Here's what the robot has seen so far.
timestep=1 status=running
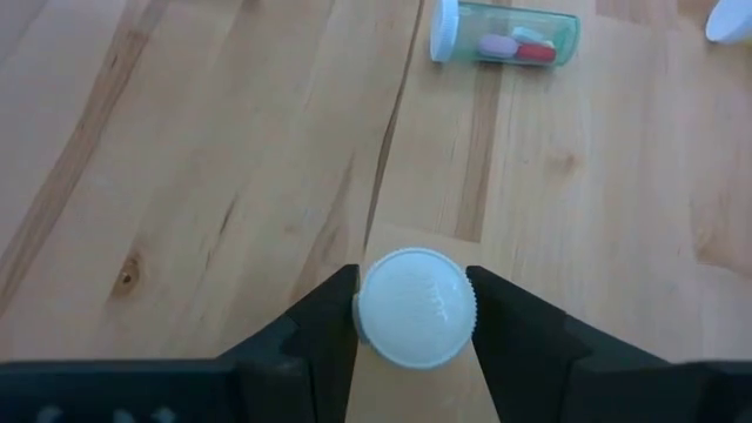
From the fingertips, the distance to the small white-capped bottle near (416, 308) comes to 0.030 m.
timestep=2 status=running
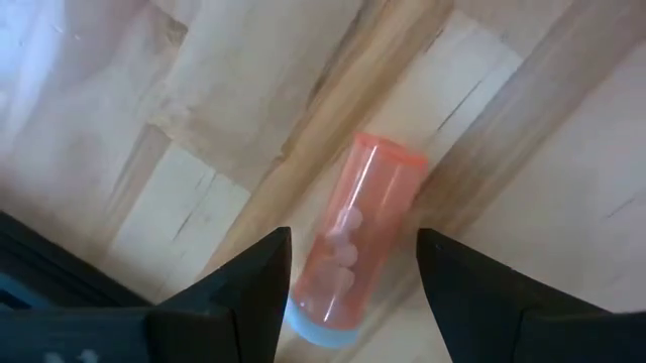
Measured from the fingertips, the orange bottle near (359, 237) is 0.006 m away.
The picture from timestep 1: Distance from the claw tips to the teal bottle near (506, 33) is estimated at 0.128 m.
